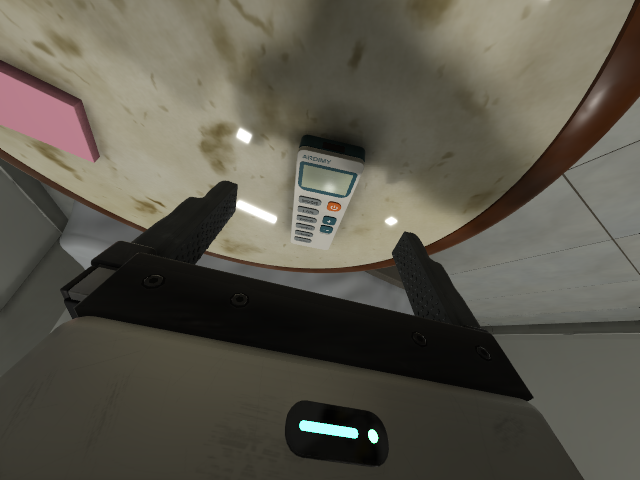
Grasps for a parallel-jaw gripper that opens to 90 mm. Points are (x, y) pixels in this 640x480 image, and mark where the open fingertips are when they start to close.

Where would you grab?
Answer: [[284, 196], [352, 211]]

